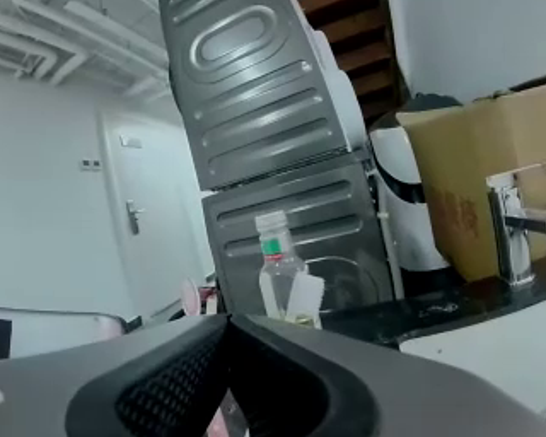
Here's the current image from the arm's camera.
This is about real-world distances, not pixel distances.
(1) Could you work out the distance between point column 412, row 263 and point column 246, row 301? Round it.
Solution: 93 cm.
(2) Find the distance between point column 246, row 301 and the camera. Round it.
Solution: 82 cm.
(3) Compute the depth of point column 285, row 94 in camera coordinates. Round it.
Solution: 70 cm.
